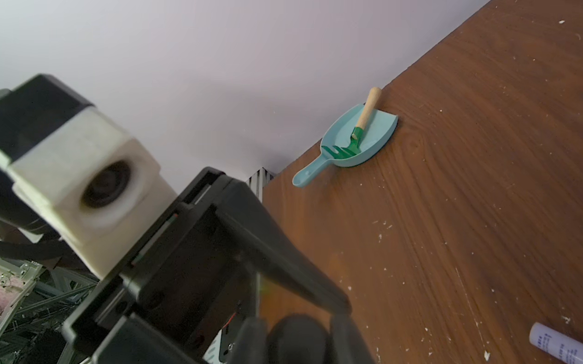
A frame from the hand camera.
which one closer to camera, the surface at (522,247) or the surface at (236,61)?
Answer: surface at (522,247)
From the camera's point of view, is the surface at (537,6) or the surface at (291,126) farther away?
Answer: surface at (291,126)
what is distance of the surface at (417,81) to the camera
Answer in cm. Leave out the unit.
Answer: 56.7
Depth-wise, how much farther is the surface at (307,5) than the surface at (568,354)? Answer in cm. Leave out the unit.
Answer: 30.2
